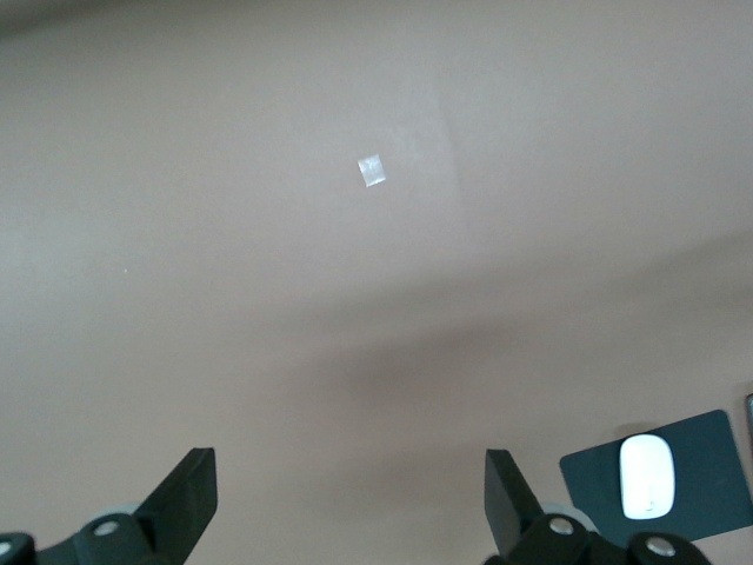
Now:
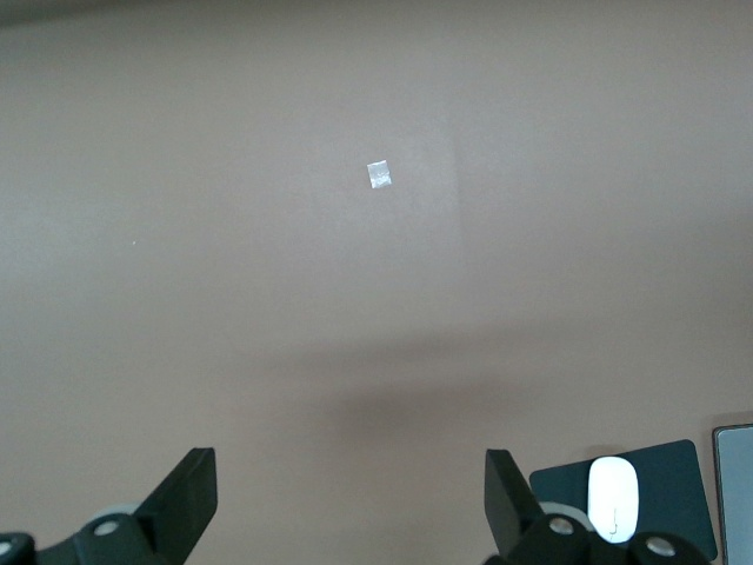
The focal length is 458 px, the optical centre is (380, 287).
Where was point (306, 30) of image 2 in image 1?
[275, 21]
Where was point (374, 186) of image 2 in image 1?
[368, 184]
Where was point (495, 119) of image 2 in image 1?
[490, 96]
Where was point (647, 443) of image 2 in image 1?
[679, 416]
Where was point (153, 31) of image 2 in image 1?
[112, 42]
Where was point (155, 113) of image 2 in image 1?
[128, 131]
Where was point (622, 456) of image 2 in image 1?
[654, 432]
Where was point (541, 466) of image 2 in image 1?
[570, 450]
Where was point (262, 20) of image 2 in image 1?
[227, 16]
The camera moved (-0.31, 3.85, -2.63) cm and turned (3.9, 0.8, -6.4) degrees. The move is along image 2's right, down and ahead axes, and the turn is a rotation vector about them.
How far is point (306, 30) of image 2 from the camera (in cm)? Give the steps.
Match in image 1: (275, 21)
Lens distortion: small
Without the rotation = (275, 21) rotated by (-3.9, -0.8, 6.4) degrees = (300, 51)
Shift in y = 51 − 30 = 21 px
Pixels from centre = 51 − 287 = -236 px
Depth = (focal length × move down − pixels from centre × move ahead) / shift = (458 × 3.85 − (-236) × (-2.63)) / 21 = (1763.3 − 620.68) / 21 = 1142.62 / 21 = 54.4 cm
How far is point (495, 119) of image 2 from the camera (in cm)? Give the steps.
Match in image 1: (490, 96)
Lens distortion: small
Without the rotation = (490, 96) rotated by (-3.9, -0.8, 6.4) degrees = (499, 145)
Shift in y = 145 − 119 = 26 px
Pixels from centre = 145 − 287 = -142 px
Depth = (focal length × move down − pixels from centre × move ahead) / shift = (458 × 3.85 − (-142) × (-2.63)) / 26 = (1763.3 − 373.46) / 26 = 1389.84 / 26 = 53.5 cm
